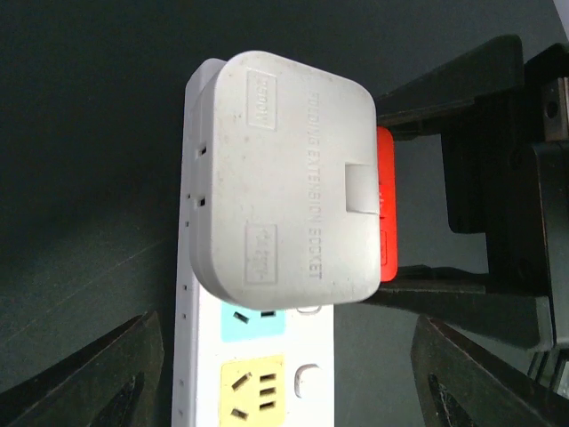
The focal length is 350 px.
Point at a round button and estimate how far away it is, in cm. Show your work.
Location: (308, 378)
Endpoints: (310, 365), (310, 398)
Size in pixels = 398 - 365 = 33 px
Physical size ~ 1.7 cm
Depth = focal length * physical size / size in pixels = 350 * 1.7 / 33 = 18.0 cm
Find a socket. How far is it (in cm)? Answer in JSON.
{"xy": [252, 402], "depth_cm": 15.9}
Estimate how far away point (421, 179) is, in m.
0.29
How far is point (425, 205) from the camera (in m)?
0.28
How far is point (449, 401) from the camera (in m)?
0.08
